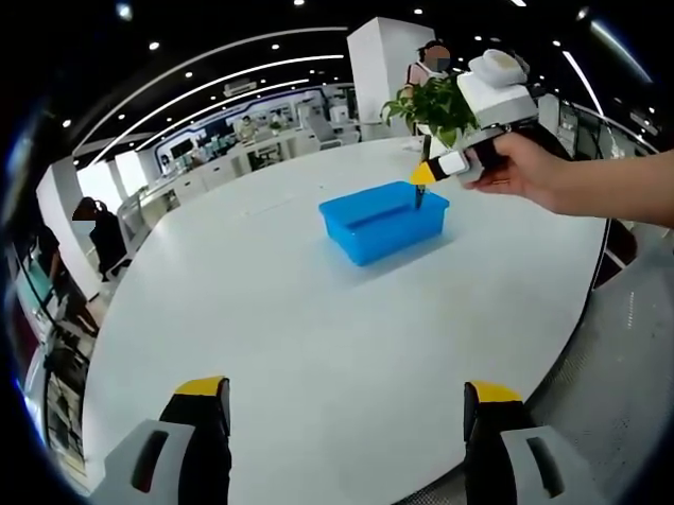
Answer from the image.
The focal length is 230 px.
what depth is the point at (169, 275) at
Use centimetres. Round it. Somewhere near 38 cm.
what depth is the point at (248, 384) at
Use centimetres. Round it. Somewhere near 18 cm.
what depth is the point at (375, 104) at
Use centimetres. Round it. Somewhere near 262 cm.
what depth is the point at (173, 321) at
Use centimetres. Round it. Somewhere near 27 cm.
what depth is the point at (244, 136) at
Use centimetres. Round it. Somewhere near 418 cm.
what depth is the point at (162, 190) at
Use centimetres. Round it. Somewhere near 207 cm.
